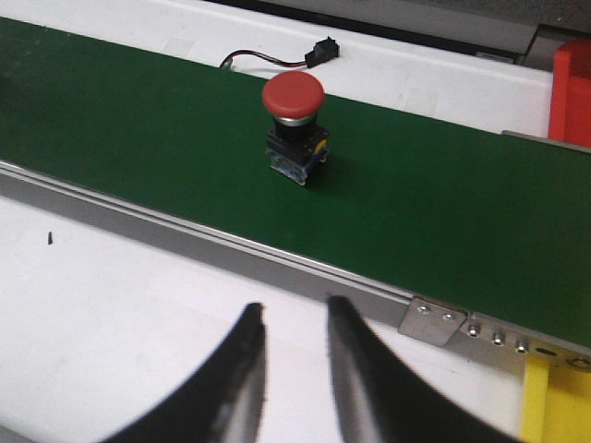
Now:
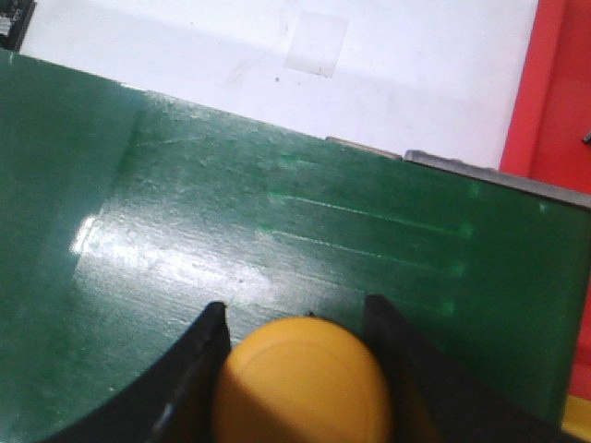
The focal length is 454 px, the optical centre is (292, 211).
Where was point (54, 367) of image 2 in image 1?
[323, 221]
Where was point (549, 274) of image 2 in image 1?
[587, 184]
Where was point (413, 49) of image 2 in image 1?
[480, 108]
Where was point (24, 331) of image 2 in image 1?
[303, 205]
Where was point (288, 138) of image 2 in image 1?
[437, 123]
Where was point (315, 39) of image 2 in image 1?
[419, 101]
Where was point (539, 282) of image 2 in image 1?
[582, 188]
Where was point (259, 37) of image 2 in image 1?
[385, 99]
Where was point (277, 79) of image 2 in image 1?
hidden
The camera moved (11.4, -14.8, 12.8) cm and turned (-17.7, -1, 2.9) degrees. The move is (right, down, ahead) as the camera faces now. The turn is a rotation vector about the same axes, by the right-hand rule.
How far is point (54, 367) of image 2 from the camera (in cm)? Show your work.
Match in image 1: (323, 221)
Lens distortion: small
With the camera's turn undone = (323, 221) rotated by (17.7, 1, -2.9) degrees = (329, 75)
Parallax in y = 75 - 367 = -292 px
Pixels from centre = 75 - 211 = -136 px
Depth = (focal length * move down - pixels from centre * move ahead) / parallax = (454 * (-14.8) - (-136) * 12.8) / (-292) = (-6719.2 - (-1740.8)) / (-292) = -4978.4 / (-292) = 17.0 cm
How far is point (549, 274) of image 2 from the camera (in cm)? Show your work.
Match in image 1: (587, 184)
Lens distortion: small
With the camera's turn undone = (587, 184) rotated by (17.7, 1, -2.9) degrees = (616, 17)
Parallax in y = 17 - 274 = -257 px
Pixels from centre = 17 - 211 = -194 px
Depth = (focal length * move down - pixels from centre * move ahead) / parallax = (454 * (-14.8) - (-194) * 12.8) / (-257) = (-6719.2 - (-2483.2)) / (-257) = -4236 / (-257) = 16.5 cm
